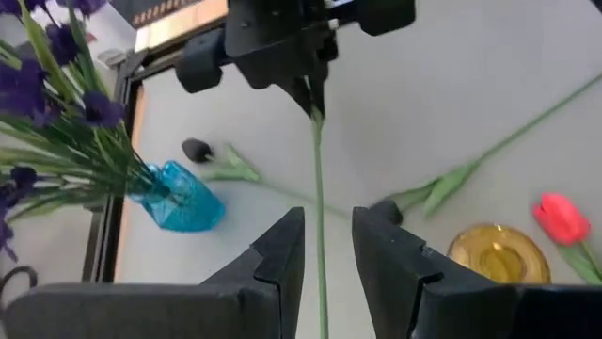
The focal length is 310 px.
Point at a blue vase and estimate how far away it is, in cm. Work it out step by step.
Pixel: (189, 211)
Endpoints: (156, 221), (198, 179)
Span in pixels = √((198 − 156)² + (221 − 179)²) = 59 px
Real span ≈ 6.7 cm
Depth = focal length × real span / span in pixels = 310 × 6.7 / 59 = 35.2 cm
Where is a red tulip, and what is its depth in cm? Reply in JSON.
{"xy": [562, 222], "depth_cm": 27.6}
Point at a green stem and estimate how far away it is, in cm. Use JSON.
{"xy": [316, 114], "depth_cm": 28.1}
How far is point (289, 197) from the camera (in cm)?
40.7
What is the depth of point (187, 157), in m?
0.495
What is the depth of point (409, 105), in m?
0.397
